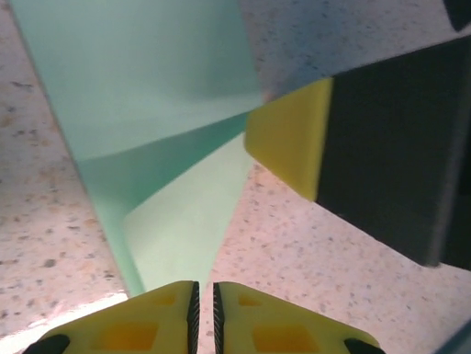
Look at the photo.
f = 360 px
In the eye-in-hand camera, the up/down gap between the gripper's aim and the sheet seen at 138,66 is 4 centimeters up.
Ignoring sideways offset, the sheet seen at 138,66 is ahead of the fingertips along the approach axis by 8 centimeters.
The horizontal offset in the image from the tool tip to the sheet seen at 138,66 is 3 centimeters left.
